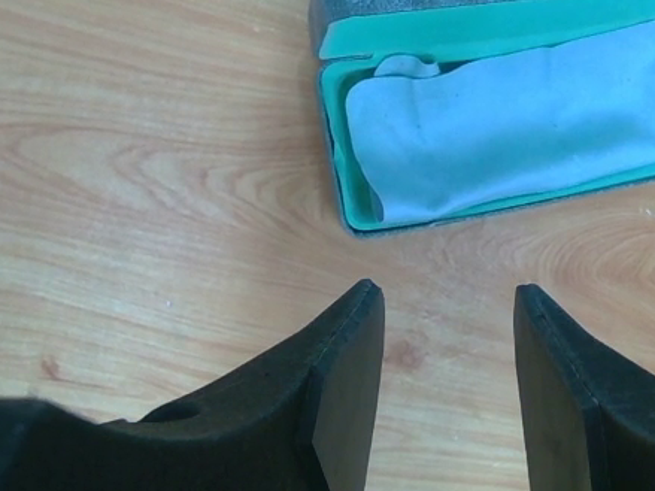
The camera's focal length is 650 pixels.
what is distance between point column 106, row 270 and point column 309, row 429
Give it in mm. Format: JSON
=> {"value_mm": 191}
How far does point column 246, row 67 lie from the point of view of this shot (mm)? Format: JSON
=> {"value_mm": 244}
Range to point column 599, row 406 (mm)? Format: JSON
=> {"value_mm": 73}
